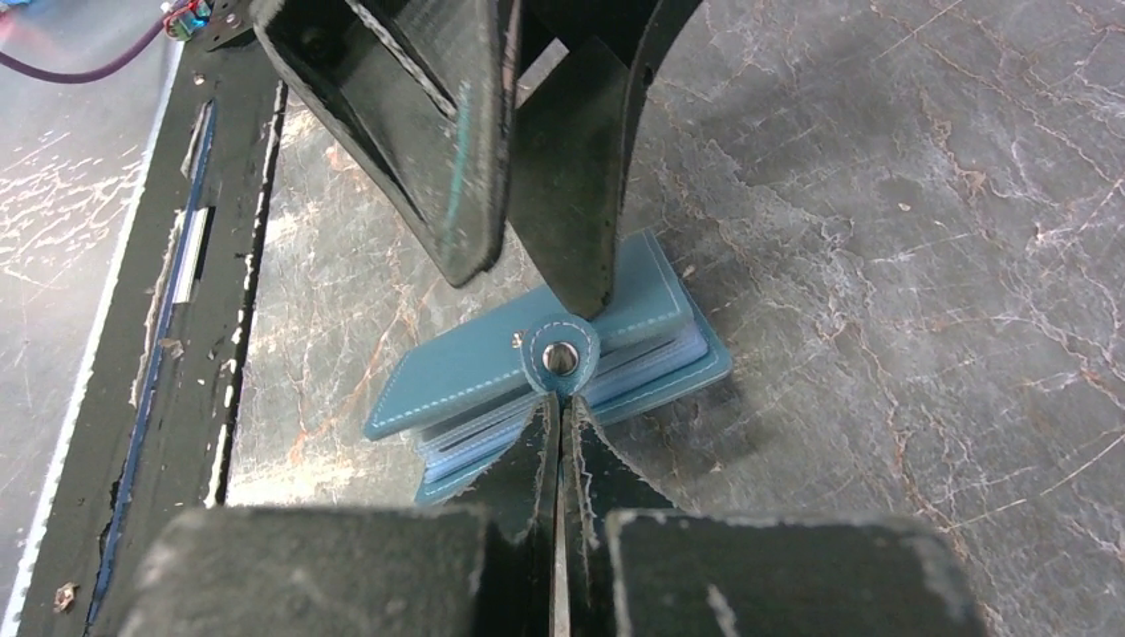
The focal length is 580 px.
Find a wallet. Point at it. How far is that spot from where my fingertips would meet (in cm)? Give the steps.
Where the fingertips would meet: pixel (553, 385), depth: about 15.0 cm
Wallet: pixel (470, 378), depth: about 16.8 cm
Ahead = object depth - fingertip depth = 16.8 - 15.0 = 1.8 cm
Right of the fingertips: about -2.5 cm
Down from the fingertips: about 0.0 cm
Distance = sqrt(ahead^2 + right^2 + down^2) = sqrt(1.8^2 + (-2.5)^2 + 0.0^2) = 3.1 cm
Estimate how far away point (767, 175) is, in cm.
21.4
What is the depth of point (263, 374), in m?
0.277
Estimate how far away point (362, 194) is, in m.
0.295
